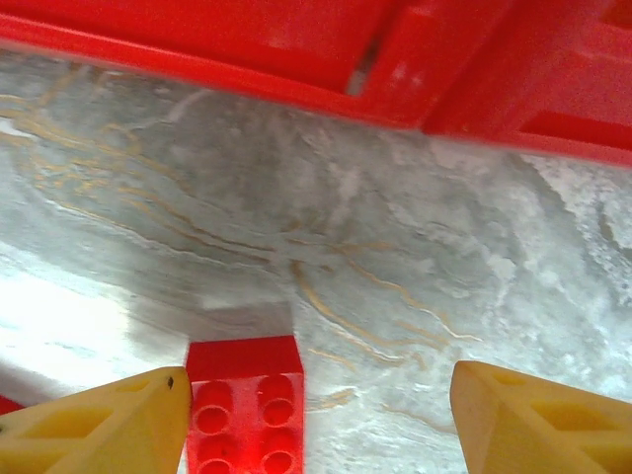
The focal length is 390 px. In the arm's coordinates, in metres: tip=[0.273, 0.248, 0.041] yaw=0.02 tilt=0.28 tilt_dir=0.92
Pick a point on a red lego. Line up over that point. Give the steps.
Red lego: at (247, 380)
Spot straight below the gripper: (306, 334)
Offset right in the picture: about -0.018 m
Offset up in the picture: about -0.003 m
Picture right, in the arm's axes = (cos(yaw), sin(yaw)) = (cos(0.02), sin(0.02)) = (1.000, 0.020)
Picture up, in the arm's axes = (-sin(yaw), cos(yaw)) = (-0.020, 1.000)
Move = offset right * picture right + offset up * picture up = -0.018 * (1.000, 0.020) + (-0.003) * (-0.020, 1.000) = (-0.018, -0.003) m
Target = tip + move = (0.273, 0.248) + (-0.018, -0.003) = (0.255, 0.245) m
Distance to move = sqrt((-0.018)^2 + (-0.003)^2) = 0.018 m
Lined up before the move (within 0.02 m)? 0.018 < 0.02, so yes
